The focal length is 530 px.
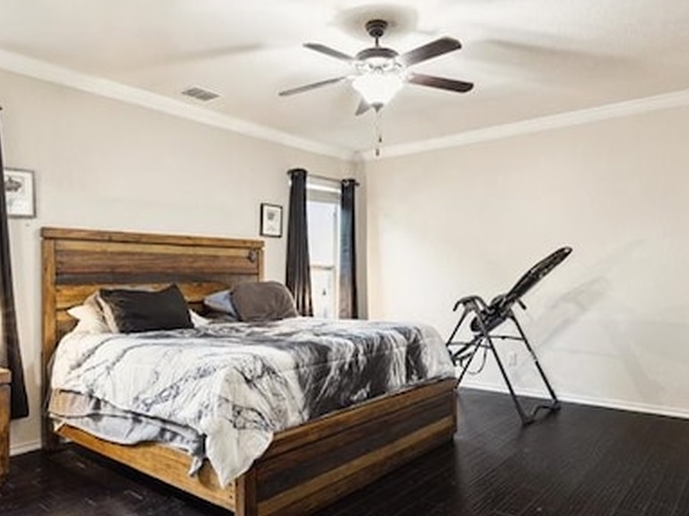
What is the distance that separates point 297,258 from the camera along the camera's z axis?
5551 mm

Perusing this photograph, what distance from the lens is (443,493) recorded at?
9.32ft

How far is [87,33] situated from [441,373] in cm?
312

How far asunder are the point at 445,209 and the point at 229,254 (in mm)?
2350

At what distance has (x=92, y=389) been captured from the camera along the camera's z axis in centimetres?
321

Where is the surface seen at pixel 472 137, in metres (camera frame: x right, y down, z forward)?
(1.34, -1.23, 5.57)

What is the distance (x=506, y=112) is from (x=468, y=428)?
281cm

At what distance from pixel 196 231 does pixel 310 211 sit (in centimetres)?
153

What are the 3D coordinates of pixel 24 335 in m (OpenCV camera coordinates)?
(-2.19, 0.55, 3.75)

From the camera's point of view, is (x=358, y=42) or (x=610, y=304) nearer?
(x=358, y=42)

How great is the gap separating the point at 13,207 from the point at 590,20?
3828mm

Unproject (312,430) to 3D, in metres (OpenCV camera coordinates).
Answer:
(-0.16, 0.88, 2.64)

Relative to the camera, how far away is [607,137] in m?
4.69

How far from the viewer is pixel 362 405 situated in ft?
9.83

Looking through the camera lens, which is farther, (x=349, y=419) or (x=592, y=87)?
(x=592, y=87)

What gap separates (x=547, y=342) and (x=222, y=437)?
363 centimetres

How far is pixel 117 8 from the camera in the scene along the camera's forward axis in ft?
10.1

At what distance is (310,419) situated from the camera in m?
2.67

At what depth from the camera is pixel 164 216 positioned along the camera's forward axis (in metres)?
4.62

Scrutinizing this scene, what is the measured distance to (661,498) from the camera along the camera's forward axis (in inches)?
106

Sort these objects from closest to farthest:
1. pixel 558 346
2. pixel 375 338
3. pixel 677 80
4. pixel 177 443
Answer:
pixel 177 443 → pixel 375 338 → pixel 677 80 → pixel 558 346

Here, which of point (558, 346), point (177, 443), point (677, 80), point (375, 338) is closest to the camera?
point (177, 443)

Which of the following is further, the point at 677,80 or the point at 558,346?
the point at 558,346
